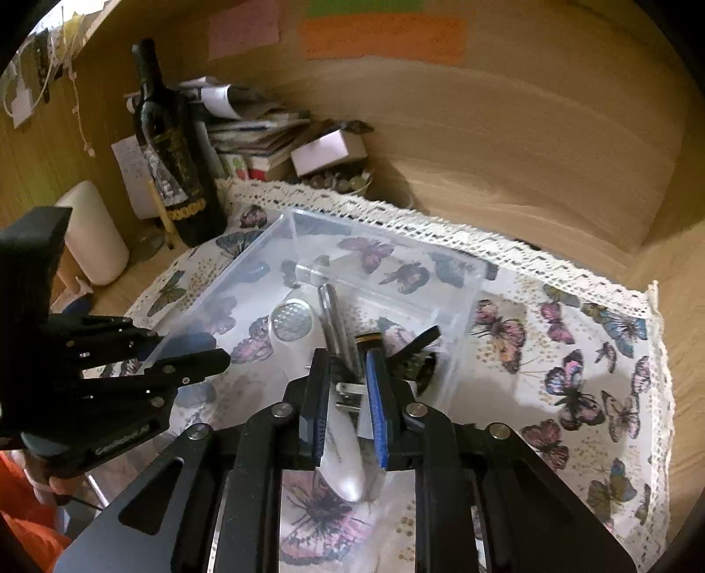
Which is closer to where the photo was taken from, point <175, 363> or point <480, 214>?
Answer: point <175, 363>
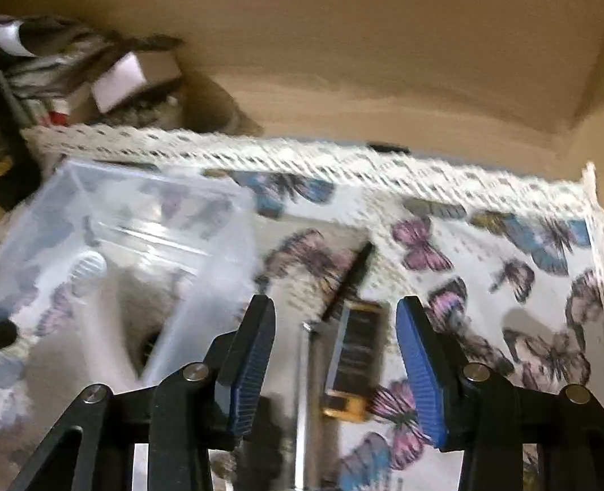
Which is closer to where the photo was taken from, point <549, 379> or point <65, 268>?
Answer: point <549, 379>
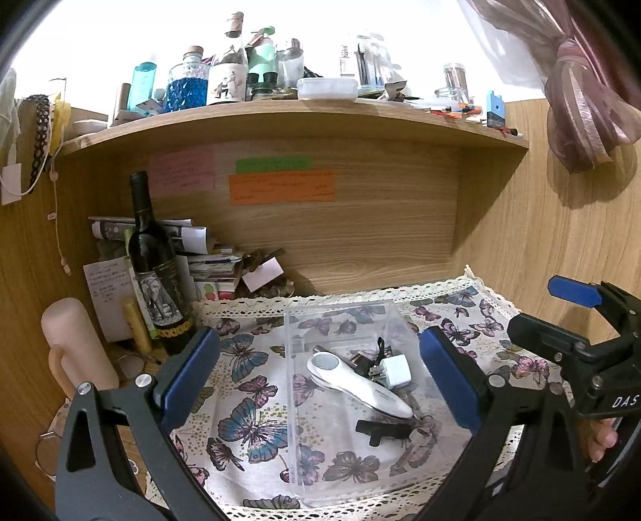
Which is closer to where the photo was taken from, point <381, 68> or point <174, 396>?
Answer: point <174, 396>
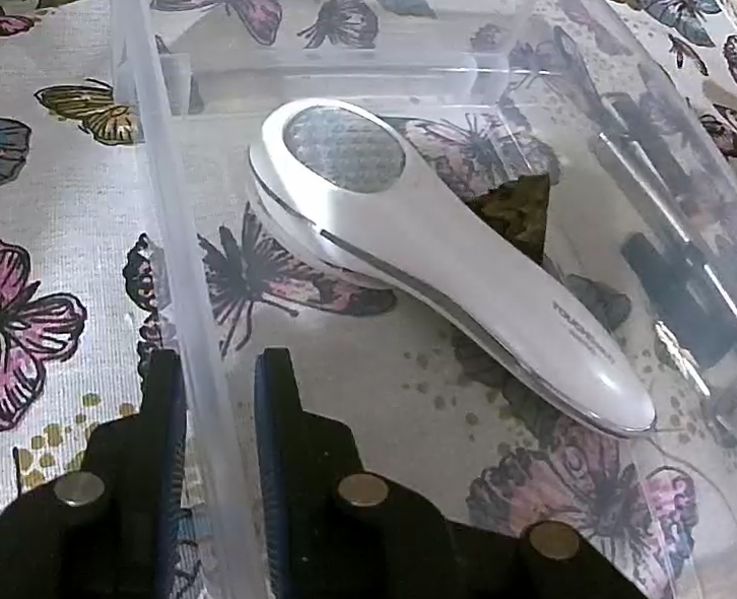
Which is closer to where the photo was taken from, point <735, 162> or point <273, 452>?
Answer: point <273, 452>
